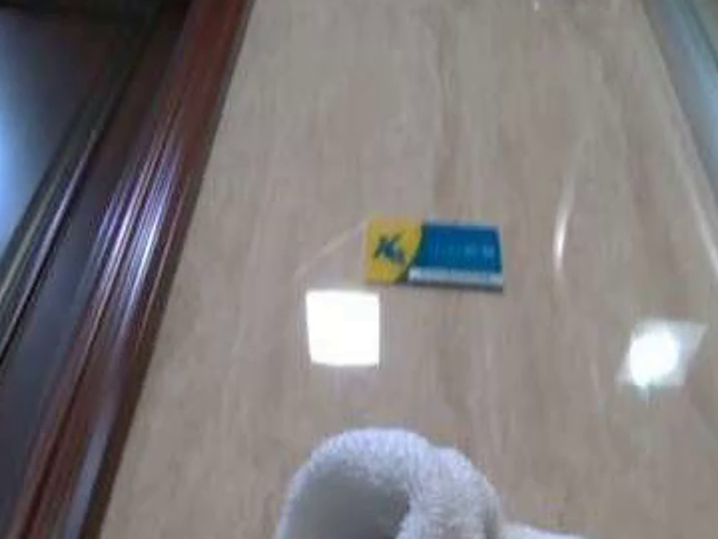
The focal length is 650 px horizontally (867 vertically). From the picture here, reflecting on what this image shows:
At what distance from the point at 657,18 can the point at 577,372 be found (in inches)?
19.15

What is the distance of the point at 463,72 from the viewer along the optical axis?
2.405 feet

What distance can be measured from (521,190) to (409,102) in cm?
14.9

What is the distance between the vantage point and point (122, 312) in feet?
1.655

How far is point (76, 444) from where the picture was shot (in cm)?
43.3

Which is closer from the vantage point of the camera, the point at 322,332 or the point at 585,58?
the point at 322,332

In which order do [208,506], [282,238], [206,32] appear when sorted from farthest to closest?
1. [206,32]
2. [282,238]
3. [208,506]

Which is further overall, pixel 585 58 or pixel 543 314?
pixel 585 58

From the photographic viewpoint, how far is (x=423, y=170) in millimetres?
626

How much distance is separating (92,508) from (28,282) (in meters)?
0.330

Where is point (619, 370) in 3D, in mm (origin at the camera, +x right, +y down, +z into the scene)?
(196, 56, 470)

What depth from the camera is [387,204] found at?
1.950 ft

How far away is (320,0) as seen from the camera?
0.817 metres

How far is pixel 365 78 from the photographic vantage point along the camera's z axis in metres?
0.721

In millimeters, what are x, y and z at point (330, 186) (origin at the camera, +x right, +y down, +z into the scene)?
(-25, -56, 610)

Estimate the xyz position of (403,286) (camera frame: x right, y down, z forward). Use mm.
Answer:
(38, 11, 531)

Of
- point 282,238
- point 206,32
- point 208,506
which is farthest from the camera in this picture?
point 206,32

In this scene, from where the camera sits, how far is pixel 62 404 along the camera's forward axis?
1.494ft

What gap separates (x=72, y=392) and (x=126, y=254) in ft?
0.359

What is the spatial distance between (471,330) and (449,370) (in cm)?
3.7

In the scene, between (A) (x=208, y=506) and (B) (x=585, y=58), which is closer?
(A) (x=208, y=506)

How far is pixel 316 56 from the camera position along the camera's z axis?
2.440 feet

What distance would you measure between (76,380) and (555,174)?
0.440m
